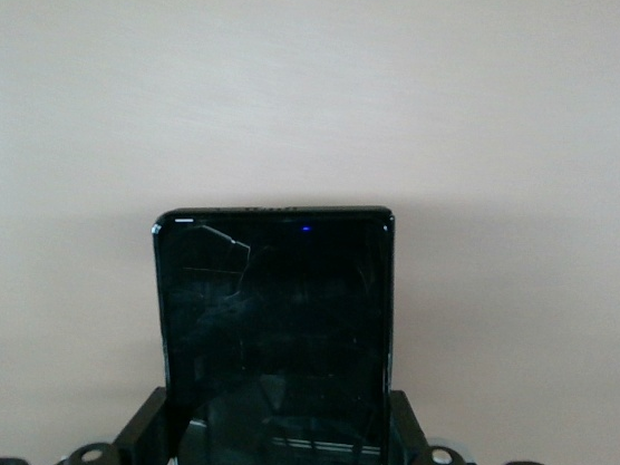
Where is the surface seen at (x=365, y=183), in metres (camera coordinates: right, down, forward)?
(0.028, -0.025, 0.221)

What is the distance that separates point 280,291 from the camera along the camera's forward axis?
0.409 feet

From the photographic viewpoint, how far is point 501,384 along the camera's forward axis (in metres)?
0.24

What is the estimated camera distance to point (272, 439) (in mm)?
129

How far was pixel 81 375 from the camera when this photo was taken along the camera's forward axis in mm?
234

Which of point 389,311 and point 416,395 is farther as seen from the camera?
point 416,395

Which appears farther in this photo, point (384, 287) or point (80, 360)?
point (80, 360)

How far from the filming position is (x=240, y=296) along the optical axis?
0.13m

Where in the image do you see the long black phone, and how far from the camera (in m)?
(275, 306), 0.125 m

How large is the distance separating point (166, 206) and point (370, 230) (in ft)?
0.44

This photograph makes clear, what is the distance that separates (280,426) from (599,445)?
0.23m

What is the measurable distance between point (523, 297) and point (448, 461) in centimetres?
15.7

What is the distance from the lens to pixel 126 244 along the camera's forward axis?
0.22 meters

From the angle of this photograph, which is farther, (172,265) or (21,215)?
(21,215)

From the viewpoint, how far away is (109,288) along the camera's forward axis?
0.23 m

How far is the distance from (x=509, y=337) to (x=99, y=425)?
9.32 inches

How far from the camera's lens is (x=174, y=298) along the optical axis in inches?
5.09

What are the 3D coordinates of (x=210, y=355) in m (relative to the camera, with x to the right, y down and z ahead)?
(-0.030, 0.037, 0.130)
